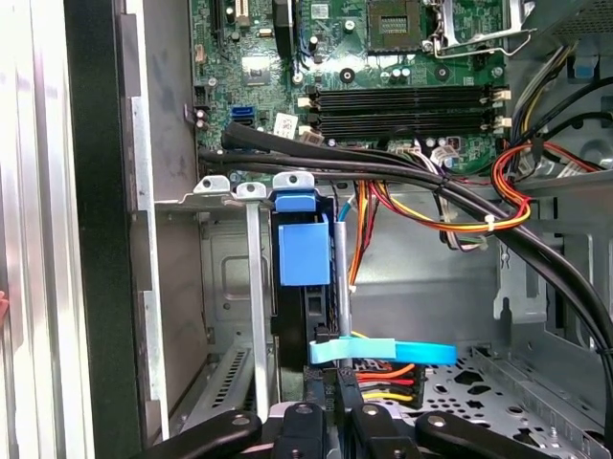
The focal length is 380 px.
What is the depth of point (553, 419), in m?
0.207
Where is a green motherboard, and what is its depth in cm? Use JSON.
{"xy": [241, 71], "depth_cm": 29.5}
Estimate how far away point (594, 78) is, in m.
0.306
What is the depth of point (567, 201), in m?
0.235
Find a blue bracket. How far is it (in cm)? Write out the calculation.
Pixel: (388, 349)
Edges: (310, 350), (456, 351)
Span in the image = √((456 − 310)² + (351 − 350)²) = 146 px
Real span ≈ 6.3 cm
Depth = focal length × real span ÷ span in the image = 380 × 6.3 ÷ 146 = 16.4 cm
